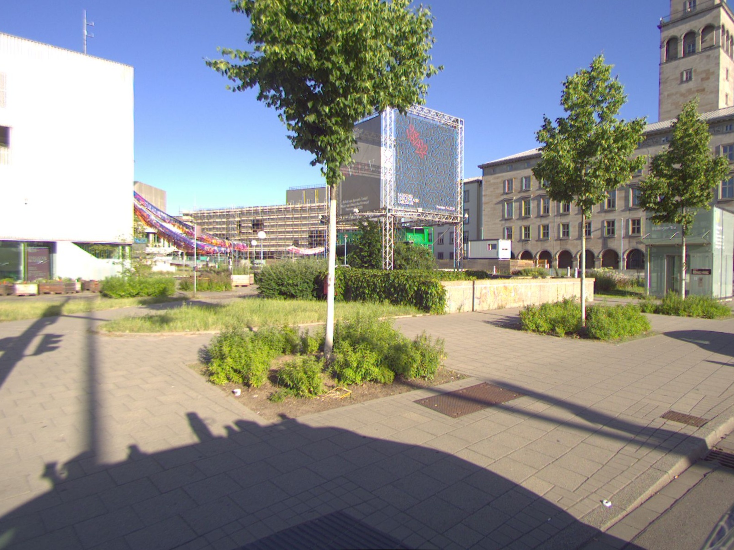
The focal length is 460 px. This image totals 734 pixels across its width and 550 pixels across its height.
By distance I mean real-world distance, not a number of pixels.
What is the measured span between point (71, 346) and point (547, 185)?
1008 cm

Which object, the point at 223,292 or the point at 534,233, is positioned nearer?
the point at 223,292

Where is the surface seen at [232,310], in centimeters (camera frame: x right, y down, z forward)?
(-335, 86, 1159)

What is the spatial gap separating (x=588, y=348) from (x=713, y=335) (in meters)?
3.97

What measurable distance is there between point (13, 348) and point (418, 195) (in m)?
16.7

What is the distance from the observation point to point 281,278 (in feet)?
58.4

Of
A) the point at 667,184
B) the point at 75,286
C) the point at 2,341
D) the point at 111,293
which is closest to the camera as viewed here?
the point at 2,341

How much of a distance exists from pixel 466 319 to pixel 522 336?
2431 mm

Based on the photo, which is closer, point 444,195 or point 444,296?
point 444,296

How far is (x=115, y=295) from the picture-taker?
2066cm

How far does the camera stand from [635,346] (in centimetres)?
799

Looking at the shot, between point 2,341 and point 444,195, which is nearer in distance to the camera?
point 2,341

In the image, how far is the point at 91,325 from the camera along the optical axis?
9.99 meters

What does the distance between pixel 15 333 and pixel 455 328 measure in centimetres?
868

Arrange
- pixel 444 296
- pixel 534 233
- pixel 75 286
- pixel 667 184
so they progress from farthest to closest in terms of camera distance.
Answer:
1. pixel 534 233
2. pixel 75 286
3. pixel 667 184
4. pixel 444 296

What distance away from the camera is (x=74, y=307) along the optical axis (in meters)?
14.5

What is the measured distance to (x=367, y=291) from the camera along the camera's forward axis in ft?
49.2

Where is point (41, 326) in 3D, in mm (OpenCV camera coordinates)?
(-7150, 1077, 10399)

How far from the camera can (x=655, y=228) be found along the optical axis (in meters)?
21.2

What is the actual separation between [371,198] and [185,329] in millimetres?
13470

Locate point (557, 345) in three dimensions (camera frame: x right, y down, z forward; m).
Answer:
(3.43, 1.22, 8.03)

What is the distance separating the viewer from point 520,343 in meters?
8.20

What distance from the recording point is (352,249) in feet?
78.1
